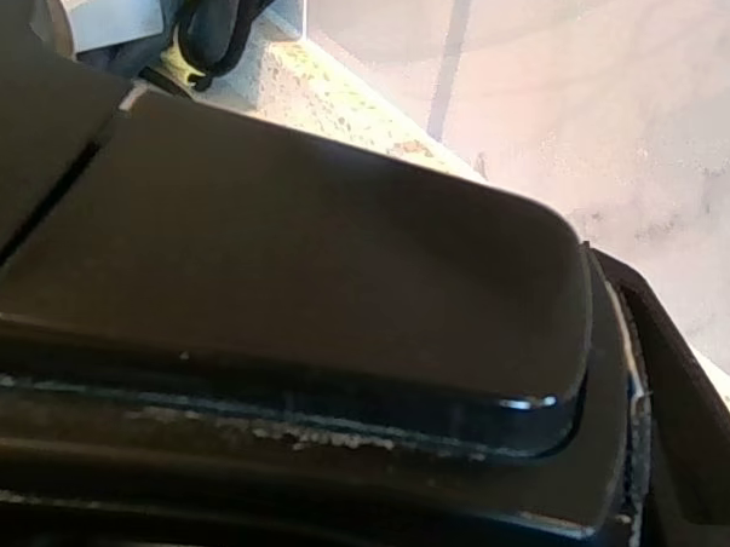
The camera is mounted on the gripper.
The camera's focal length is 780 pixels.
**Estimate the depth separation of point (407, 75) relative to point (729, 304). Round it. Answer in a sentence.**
The range offset of point (407, 75) beyond point (729, 304) is 4 inches.

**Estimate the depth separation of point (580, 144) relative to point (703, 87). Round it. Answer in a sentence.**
The range offset of point (580, 144) beyond point (703, 87) is 2 inches.

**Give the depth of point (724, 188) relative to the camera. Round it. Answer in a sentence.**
Point (724, 188) has a depth from the camera of 9 inches.

